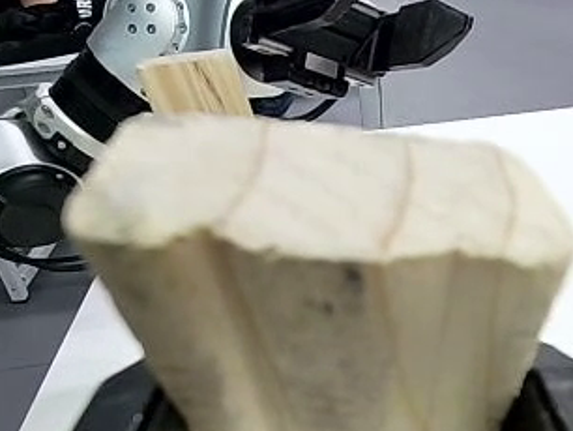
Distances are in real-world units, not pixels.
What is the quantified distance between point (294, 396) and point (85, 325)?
1.534 ft

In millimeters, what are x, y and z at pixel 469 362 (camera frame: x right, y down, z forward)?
(21, 17, 61)

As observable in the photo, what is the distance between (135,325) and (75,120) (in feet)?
1.144

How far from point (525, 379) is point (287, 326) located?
33 mm

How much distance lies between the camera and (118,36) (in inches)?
14.81

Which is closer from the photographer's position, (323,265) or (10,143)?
(323,265)

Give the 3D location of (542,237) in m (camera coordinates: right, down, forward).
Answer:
(0.026, 0.002, 0.055)

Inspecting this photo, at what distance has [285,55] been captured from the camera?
0.312m

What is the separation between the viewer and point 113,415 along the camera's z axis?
6.8cm

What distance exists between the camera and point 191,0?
37.6 centimetres

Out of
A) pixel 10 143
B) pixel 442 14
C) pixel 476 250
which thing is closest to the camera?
pixel 476 250

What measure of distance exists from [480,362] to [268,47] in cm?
27.0

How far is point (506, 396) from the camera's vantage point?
66 mm

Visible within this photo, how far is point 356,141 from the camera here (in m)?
0.065

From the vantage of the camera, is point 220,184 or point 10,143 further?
point 10,143

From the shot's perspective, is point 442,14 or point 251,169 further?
point 442,14

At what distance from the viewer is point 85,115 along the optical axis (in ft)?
1.261

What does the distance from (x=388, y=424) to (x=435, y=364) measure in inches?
0.44

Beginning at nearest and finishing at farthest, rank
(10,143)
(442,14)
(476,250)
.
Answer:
(476,250)
(442,14)
(10,143)

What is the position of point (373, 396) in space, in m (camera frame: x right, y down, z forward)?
(0.010, 0.021, 0.063)

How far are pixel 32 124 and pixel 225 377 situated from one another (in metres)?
0.376

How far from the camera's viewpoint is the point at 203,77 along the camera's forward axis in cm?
25.2

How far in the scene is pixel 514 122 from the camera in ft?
2.607
